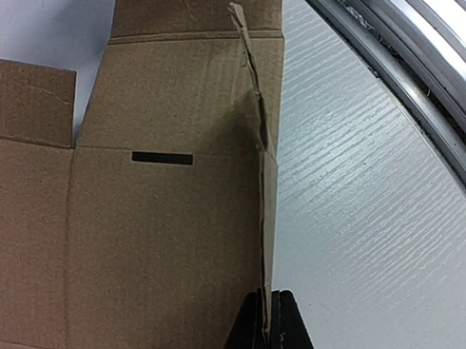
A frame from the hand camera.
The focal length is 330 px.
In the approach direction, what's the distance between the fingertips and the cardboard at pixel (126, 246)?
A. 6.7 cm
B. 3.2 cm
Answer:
B
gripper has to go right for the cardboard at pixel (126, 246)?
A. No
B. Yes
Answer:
A
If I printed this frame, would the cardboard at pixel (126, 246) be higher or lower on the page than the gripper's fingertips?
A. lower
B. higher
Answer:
B
